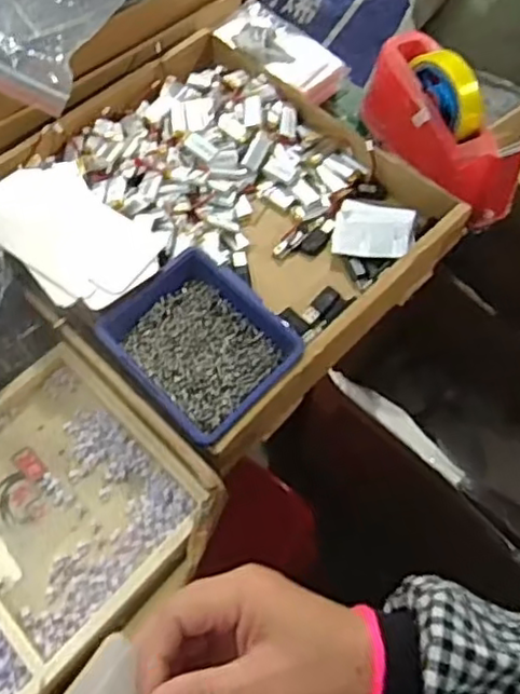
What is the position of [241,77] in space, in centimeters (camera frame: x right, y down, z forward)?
(-2.2, -31.1, 75.9)

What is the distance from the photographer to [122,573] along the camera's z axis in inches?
22.31

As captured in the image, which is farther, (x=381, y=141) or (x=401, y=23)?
(x=401, y=23)

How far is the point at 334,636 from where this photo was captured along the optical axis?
36.1cm

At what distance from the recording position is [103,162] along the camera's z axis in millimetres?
680

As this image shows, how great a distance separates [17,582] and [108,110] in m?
0.46

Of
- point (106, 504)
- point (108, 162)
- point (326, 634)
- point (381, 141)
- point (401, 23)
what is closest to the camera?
point (326, 634)

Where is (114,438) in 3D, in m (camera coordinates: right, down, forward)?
(-0.124, 0.071, 0.612)

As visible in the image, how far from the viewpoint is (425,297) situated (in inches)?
49.42

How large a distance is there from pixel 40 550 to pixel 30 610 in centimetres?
4.0

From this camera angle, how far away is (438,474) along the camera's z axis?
104.0 cm

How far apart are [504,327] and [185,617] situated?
92.2 cm

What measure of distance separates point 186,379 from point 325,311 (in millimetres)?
156

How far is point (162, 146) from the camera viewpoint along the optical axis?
68.9 cm

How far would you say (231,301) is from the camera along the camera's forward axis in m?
0.63

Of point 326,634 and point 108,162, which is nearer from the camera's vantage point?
point 326,634

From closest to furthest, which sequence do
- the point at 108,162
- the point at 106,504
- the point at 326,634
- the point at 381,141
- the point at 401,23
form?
1. the point at 326,634
2. the point at 106,504
3. the point at 108,162
4. the point at 381,141
5. the point at 401,23

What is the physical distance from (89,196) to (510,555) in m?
0.72

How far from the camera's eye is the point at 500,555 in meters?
1.02

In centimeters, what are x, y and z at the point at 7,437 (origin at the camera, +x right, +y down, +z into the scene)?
(-21.6, 7.1, 61.0)

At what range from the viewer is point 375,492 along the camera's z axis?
116.0 cm

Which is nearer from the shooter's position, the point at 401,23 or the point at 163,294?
the point at 163,294

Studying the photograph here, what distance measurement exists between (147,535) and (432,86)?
19.82 inches
